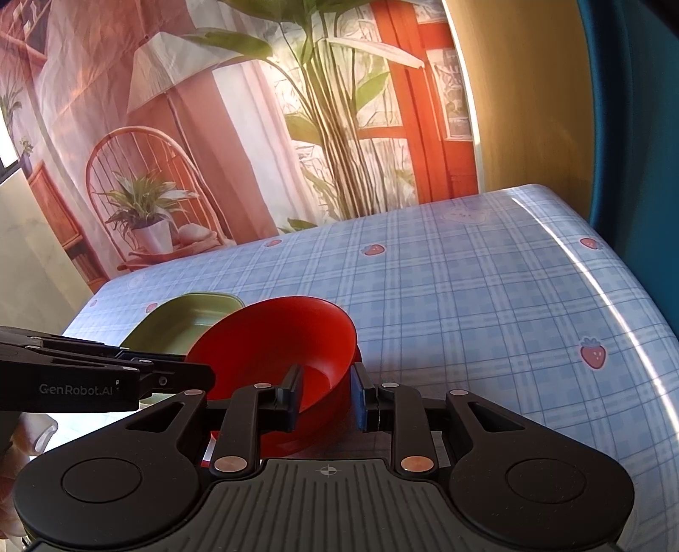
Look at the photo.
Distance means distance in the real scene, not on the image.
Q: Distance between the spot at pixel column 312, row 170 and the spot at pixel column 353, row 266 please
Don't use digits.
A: Ten inches.
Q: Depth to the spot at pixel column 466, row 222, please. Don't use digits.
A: Fifteen inches.
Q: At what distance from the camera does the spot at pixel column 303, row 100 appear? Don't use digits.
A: Eighteen inches.
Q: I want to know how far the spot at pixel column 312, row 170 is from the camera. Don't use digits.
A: Twenty-one inches.
